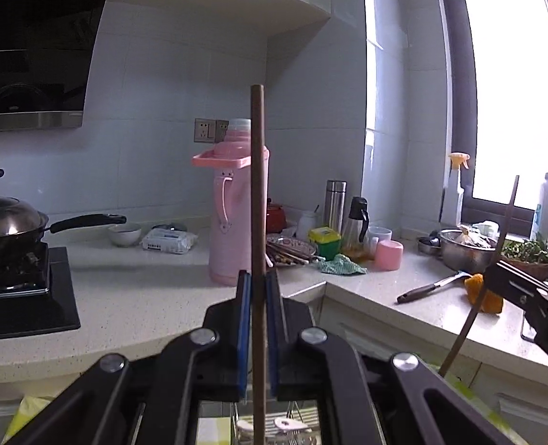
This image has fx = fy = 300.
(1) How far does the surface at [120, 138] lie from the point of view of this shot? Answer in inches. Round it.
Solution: The surface at [120, 138] sits about 34in away.
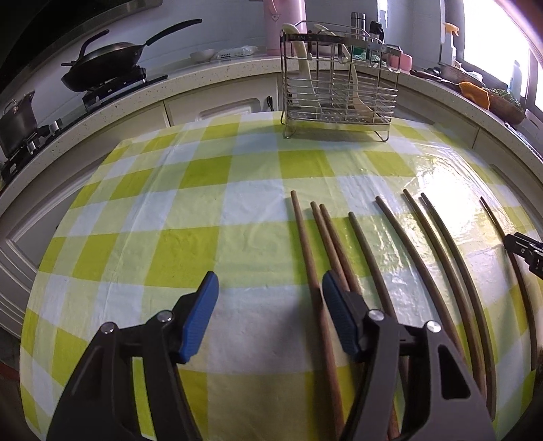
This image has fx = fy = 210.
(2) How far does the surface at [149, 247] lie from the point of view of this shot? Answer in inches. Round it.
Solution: The surface at [149, 247] sits about 6in away.
